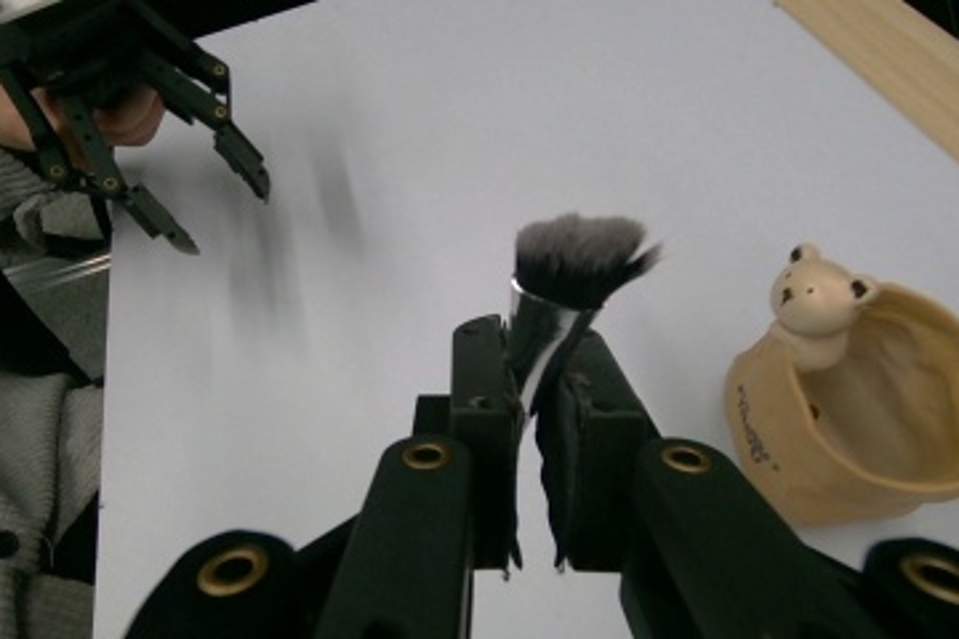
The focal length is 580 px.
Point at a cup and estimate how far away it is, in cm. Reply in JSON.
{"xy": [880, 400], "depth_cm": 23.7}
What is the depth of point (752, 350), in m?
0.23
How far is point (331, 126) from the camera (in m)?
0.41
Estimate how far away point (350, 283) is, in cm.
33.9
